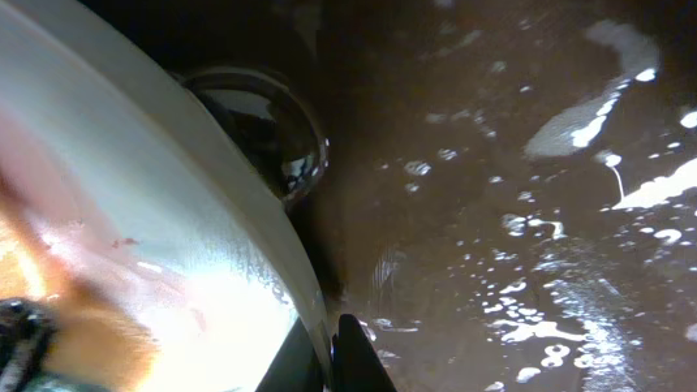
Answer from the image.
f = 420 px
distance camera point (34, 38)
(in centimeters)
6.3 centimeters

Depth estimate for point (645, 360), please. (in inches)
3.6 inches

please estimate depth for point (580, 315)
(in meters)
0.085 meters

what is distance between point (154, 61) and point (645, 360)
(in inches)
4.3 inches

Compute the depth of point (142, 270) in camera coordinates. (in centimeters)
9.7 centimeters

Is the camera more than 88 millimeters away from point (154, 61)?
No

